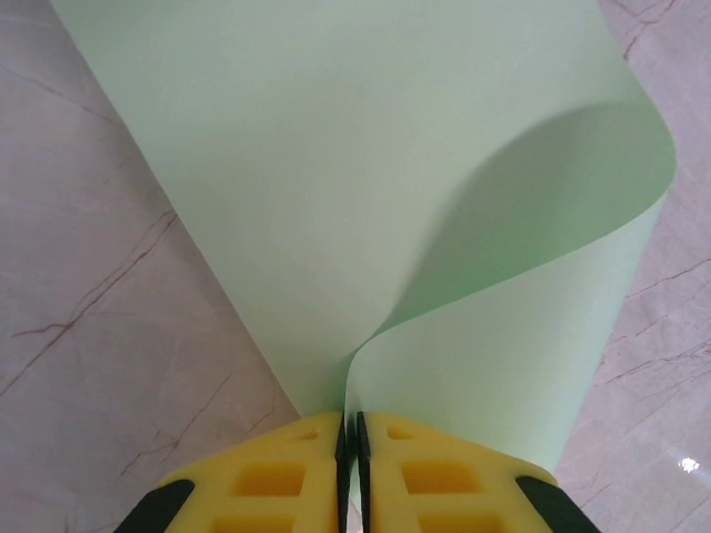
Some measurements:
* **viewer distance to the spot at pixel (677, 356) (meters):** 0.13
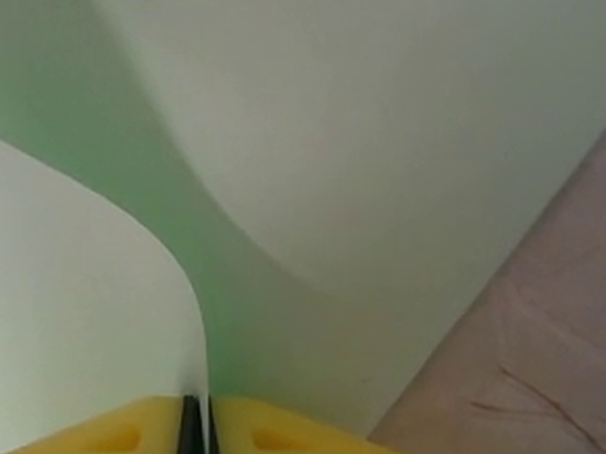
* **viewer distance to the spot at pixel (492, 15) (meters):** 0.08
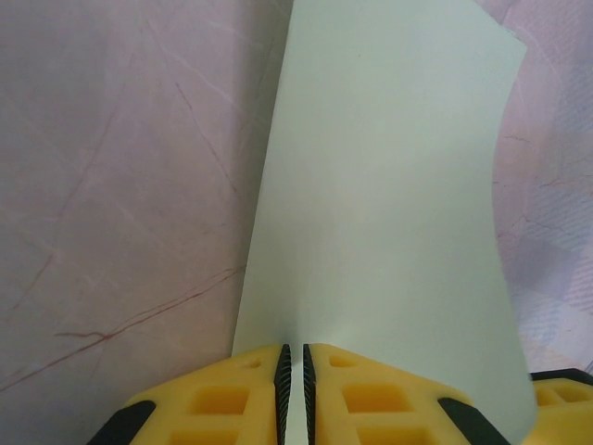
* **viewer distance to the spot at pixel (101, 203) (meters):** 0.06
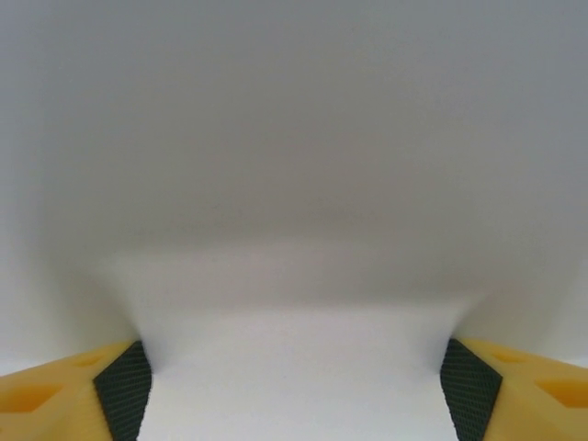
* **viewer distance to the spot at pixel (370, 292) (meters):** 0.08
